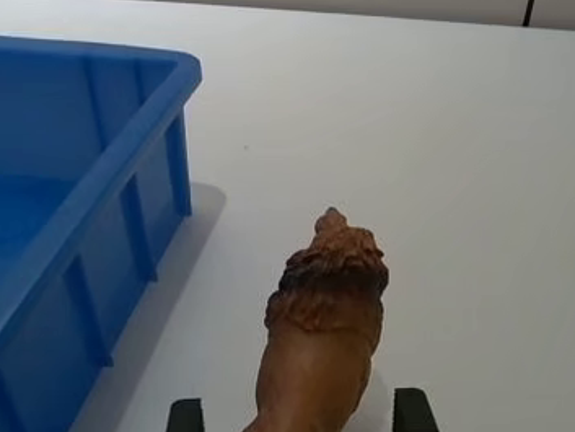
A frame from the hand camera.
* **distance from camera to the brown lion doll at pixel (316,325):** 17.6cm.
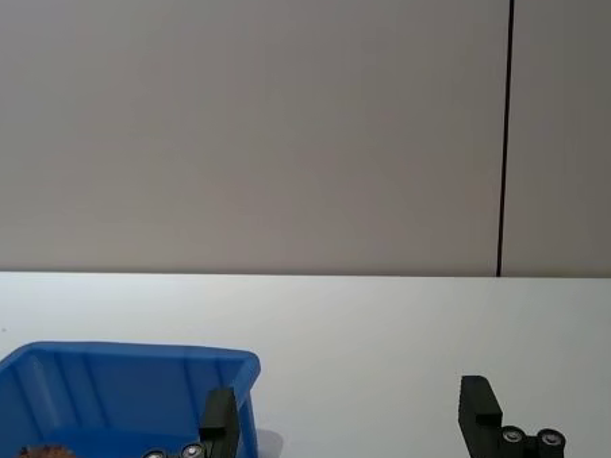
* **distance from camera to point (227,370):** 34.6cm.
